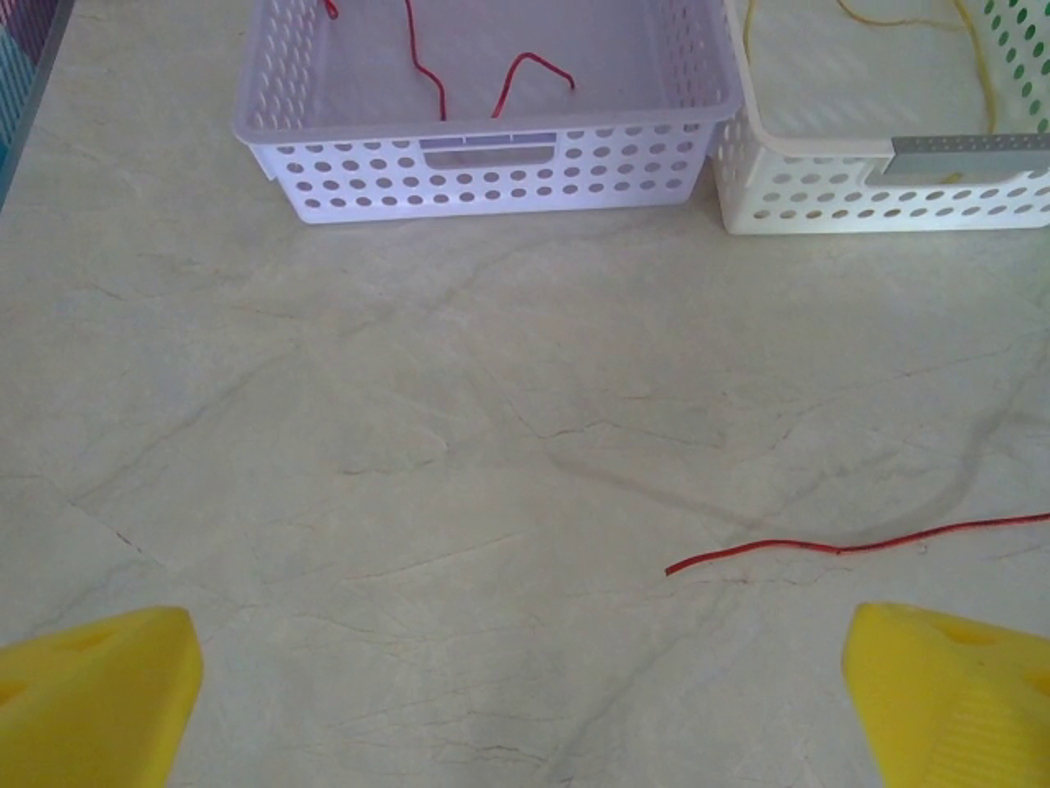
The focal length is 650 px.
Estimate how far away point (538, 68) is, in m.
0.435
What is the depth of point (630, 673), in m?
0.290
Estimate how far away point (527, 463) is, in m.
0.330
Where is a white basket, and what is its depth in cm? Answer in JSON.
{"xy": [337, 114], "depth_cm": 42.5}
